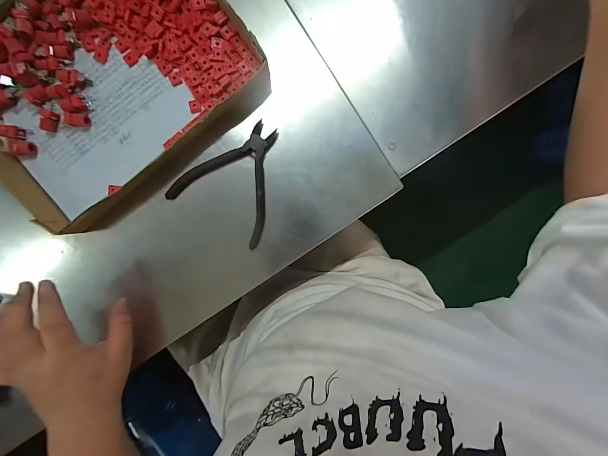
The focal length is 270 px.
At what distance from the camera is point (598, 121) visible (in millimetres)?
268

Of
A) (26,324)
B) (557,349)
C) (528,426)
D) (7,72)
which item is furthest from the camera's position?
(7,72)

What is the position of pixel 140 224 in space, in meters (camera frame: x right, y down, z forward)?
(-0.200, -0.005, 0.330)

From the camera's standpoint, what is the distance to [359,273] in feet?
1.493

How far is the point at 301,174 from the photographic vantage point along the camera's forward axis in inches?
13.33

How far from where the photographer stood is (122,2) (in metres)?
0.308

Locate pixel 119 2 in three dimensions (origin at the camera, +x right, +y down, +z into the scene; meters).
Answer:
(-0.210, -0.257, 0.307)

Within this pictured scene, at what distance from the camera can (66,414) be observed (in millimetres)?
274

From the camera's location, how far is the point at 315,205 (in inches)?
13.53

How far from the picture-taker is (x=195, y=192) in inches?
13.44

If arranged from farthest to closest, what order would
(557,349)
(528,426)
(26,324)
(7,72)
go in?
(7,72), (26,324), (557,349), (528,426)

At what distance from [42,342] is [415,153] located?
1.819ft

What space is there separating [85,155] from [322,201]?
11.58 inches

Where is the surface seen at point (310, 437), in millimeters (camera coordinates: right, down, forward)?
(5, 175, 225)

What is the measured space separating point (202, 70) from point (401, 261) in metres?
0.421

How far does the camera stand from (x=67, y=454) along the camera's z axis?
0.277m

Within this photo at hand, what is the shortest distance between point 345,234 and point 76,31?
0.441 m

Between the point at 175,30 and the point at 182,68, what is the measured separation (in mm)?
40

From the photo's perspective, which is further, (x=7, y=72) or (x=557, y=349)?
(x=7, y=72)

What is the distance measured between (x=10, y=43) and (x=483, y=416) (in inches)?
22.04

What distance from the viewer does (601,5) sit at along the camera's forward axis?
0.261 m

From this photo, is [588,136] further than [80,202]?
No
